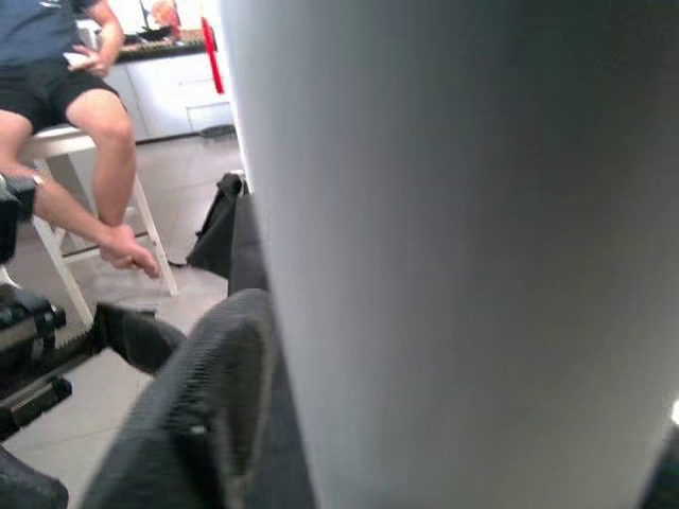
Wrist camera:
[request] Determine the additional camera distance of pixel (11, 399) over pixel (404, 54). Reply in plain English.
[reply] Just about 16 centimetres.
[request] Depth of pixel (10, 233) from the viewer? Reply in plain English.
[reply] Depth: 19 centimetres.
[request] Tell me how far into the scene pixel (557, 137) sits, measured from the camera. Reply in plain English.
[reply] I'd estimate 4 centimetres.
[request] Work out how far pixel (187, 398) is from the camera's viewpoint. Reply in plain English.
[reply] It's about 6 centimetres away.
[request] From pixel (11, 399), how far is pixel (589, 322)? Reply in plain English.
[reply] That's roughly 24 centimetres.
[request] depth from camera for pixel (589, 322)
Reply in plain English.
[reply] 5 centimetres.
